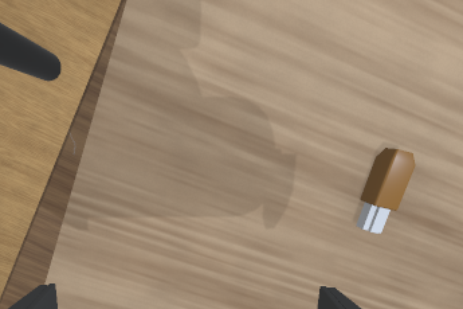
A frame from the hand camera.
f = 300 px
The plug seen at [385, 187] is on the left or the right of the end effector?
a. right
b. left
a.
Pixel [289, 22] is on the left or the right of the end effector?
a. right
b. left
a.
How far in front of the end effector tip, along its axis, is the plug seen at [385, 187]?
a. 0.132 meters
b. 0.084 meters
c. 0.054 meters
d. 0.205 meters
c.
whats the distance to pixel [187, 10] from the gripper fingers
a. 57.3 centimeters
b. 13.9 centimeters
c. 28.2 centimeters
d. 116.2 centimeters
b.
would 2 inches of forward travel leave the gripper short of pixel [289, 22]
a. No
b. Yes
b.
